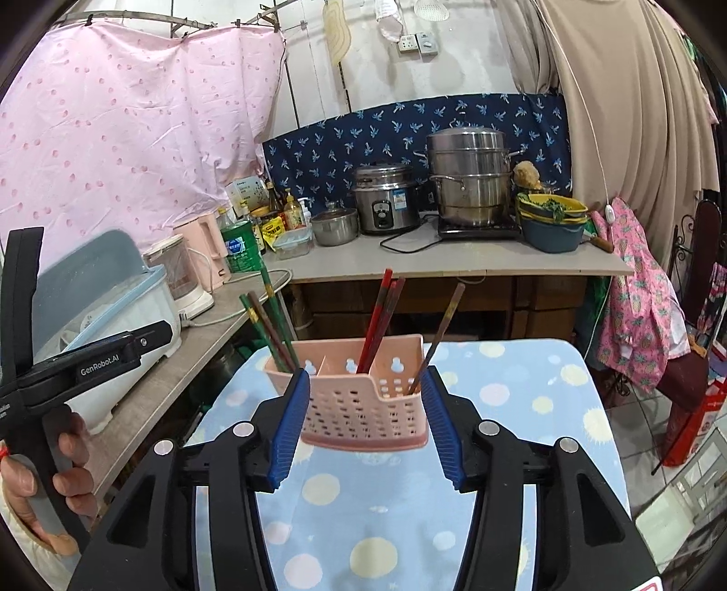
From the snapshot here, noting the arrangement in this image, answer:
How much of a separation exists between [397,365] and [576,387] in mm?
300

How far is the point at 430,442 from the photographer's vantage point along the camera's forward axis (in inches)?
13.41

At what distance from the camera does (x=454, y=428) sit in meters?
0.078

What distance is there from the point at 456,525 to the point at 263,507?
242 mm

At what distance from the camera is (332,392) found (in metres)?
0.298

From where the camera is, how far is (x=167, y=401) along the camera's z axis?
40.5cm

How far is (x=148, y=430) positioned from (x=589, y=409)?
720 millimetres

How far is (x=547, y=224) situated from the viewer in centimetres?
64.7

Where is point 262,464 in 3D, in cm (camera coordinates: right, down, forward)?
(-2.8, 4.3, 6.4)

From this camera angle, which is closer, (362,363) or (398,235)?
(362,363)

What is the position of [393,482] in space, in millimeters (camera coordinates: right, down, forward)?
(35, 218, 299)

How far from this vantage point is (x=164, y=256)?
609 mm

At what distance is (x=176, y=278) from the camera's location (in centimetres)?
66.1

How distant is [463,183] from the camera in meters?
0.767

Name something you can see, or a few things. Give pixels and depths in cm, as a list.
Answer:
- pink perforated utensil holder (359,391): 29.1 cm
- blue dotted cloth (509,409): 35.0 cm

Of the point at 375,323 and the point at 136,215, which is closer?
the point at 375,323

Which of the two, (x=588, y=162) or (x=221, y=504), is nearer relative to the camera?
(x=221, y=504)

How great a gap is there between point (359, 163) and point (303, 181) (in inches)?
12.17
